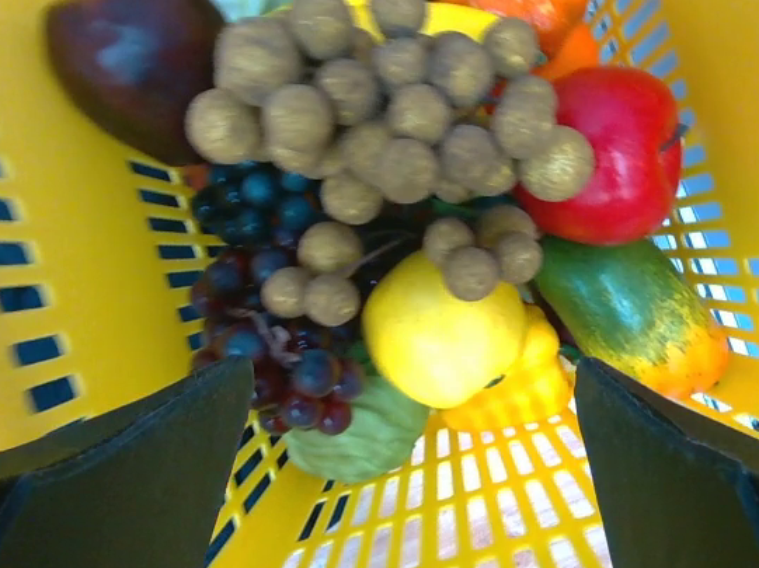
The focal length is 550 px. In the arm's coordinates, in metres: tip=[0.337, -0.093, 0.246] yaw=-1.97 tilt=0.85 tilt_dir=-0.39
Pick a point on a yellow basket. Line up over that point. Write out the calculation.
Yellow basket: at (474, 542)
Spot straight below the gripper: (421, 341)
Error right in the image ≈ 0.024 m
Error up in the image ≈ -0.084 m
Image right, in the arm's axes = (cos(yaw), sin(yaw)) = (cos(-1.97), sin(-1.97)) = (-0.389, -0.921)
Image up, in the arm's axes = (-sin(yaw), cos(yaw)) = (0.921, -0.389)
Move = error right × image right + error up × image up = 0.024 × (-0.389, -0.921) + (-0.084) × (0.921, -0.389) = (-0.087, 0.011) m
Goal = tip + move = (0.337, -0.093) + (-0.087, 0.011) = (0.250, -0.082) m
Distance to move = √((-0.087)² + 0.011²) = 0.088 m
Lined up before moving (within 0.02 m)? 0.088 ≥ 0.02, so no
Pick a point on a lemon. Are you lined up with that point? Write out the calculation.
Lemon: at (441, 345)
Spot straight below the gripper: (421, 341)
Error right in the image ≈ 0.009 m
Error up in the image ≈ -0.001 m
Image right, in the arm's axes = (cos(yaw), sin(yaw)) = (cos(-1.97), sin(-1.97)) = (-0.389, -0.921)
Image up, in the arm's axes = (-sin(yaw), cos(yaw)) = (0.921, -0.389)
Move = error right × image right + error up × image up = 0.009 × (-0.389, -0.921) + (-0.001) × (0.921, -0.389) = (-0.004, -0.008) m
Goal = tip + move = (0.337, -0.093) + (-0.004, -0.008) = (0.333, -0.101) m
Distance to move = √((-0.004)² + (-0.008)²) = 0.009 m
Lined up (within 0.02 m)? 0.009 < 0.02, so yes
